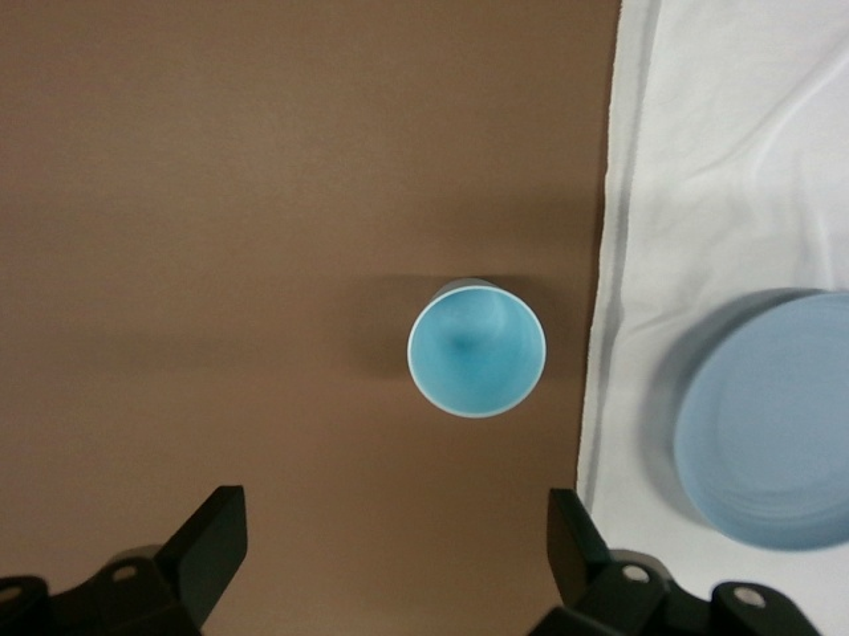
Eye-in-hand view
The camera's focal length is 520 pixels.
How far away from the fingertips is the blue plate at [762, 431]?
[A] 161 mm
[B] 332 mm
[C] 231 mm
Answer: B
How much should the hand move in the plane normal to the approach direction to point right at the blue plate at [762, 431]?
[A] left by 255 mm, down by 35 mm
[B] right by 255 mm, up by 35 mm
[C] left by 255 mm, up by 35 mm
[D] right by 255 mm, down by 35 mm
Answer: D
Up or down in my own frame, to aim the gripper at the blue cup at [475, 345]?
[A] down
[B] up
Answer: B
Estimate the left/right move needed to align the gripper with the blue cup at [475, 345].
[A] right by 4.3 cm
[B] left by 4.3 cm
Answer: A
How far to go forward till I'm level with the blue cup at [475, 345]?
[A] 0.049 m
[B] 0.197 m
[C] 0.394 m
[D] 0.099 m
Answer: B
